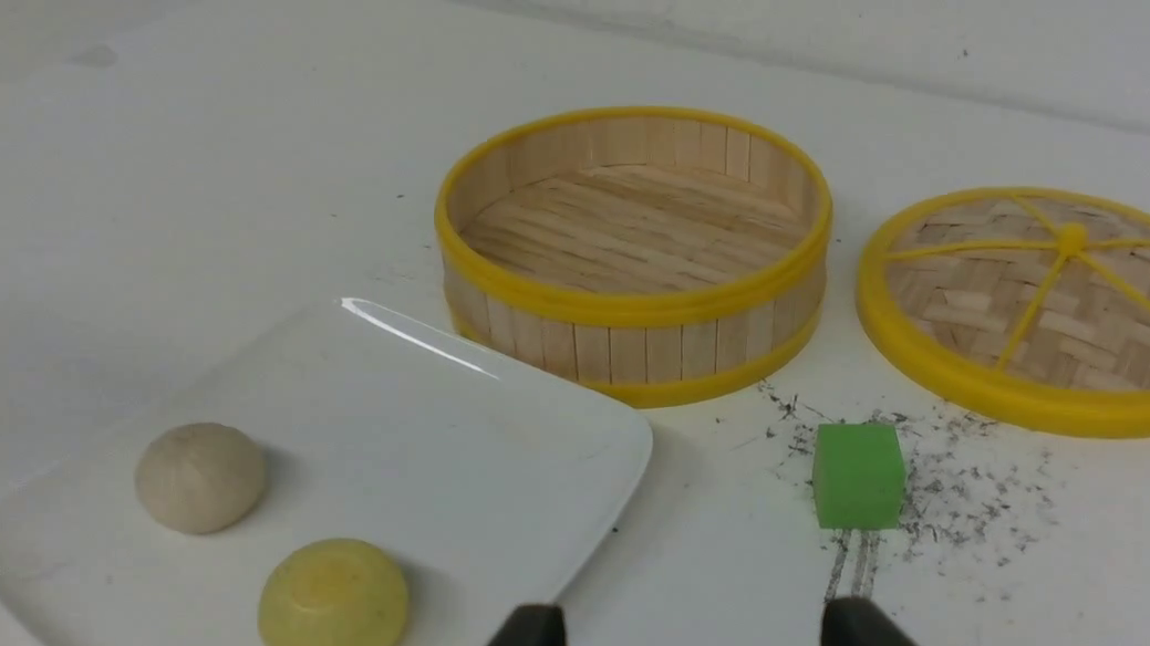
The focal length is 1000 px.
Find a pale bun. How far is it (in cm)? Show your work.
Position in the image: (199, 477)
Edge pixels: (201, 423), (201, 534)
Size in the image = 534 - 423 = 111 px
Real size ≈ 4.6 cm
Distance = focal length · real size / size in the image = 1000 · 4.6 / 111 = 41.4 cm
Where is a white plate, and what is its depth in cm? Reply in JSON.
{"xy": [418, 441], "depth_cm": 45.4}
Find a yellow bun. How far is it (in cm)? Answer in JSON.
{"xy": [333, 607], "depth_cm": 34.6}
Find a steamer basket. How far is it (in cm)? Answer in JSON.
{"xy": [635, 249], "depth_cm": 51.5}
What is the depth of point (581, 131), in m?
0.562
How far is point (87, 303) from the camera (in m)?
0.550
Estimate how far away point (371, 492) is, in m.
0.432
